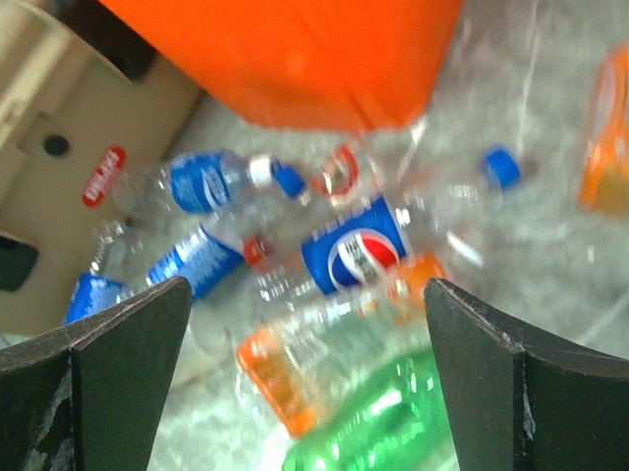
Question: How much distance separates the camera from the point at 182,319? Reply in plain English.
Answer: I'd say 14.4cm.

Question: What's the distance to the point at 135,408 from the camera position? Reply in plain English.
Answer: 10.8cm, roughly.

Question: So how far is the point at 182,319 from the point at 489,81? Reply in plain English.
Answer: 34.9cm

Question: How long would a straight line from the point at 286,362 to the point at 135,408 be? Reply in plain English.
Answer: About 22.0cm, straight-line.

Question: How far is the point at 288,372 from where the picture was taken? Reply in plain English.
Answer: 32.1cm or so.

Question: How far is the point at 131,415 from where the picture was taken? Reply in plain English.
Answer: About 10.5cm.

